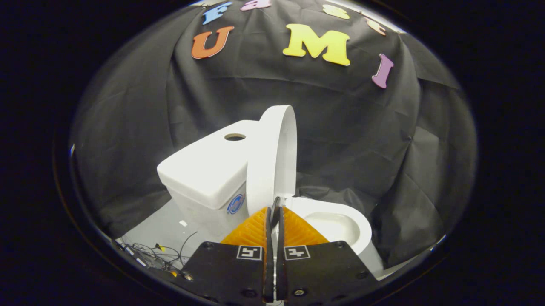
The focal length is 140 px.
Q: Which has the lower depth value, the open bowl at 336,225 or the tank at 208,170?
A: tank
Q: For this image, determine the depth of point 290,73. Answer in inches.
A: 26.8
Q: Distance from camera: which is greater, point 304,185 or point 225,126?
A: point 304,185
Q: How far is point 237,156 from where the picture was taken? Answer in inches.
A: 8.8
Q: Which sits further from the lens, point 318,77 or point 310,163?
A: point 310,163
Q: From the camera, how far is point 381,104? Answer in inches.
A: 26.0
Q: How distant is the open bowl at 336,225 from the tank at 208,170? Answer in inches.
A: 25.0
